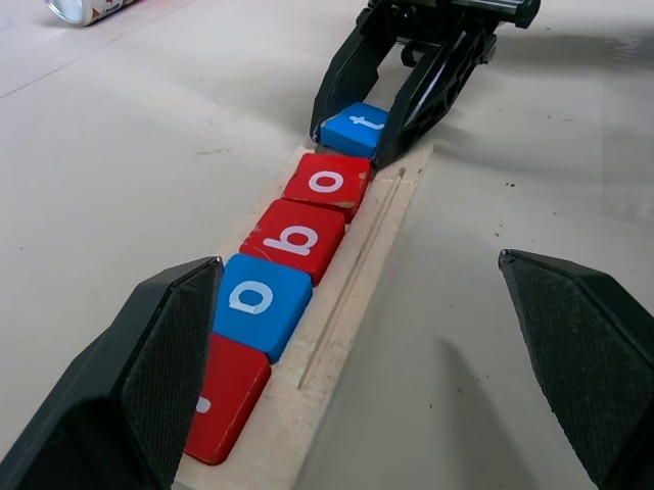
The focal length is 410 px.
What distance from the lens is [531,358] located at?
0.089m

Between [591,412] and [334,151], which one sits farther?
[334,151]

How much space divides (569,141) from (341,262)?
13.7 centimetres

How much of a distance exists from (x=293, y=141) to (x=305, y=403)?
140mm

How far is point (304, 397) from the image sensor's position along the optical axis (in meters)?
0.114

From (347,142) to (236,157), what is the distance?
5.8 cm

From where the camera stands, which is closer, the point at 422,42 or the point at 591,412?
the point at 591,412

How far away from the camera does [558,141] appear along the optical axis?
0.650 ft

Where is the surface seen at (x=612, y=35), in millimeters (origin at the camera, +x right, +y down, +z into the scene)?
(197, -146, 278)

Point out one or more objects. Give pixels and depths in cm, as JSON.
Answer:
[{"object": "wooden tray", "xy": [358, 267], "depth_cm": 14.7}]

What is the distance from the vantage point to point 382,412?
11.3 cm

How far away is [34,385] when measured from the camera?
12.5cm

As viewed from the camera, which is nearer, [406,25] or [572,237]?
[572,237]

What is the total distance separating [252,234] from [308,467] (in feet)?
0.277

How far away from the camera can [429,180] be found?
182 millimetres

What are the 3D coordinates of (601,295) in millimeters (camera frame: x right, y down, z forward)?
(47, 9, 70)

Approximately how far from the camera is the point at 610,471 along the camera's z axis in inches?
2.49

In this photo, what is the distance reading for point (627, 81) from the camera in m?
0.235
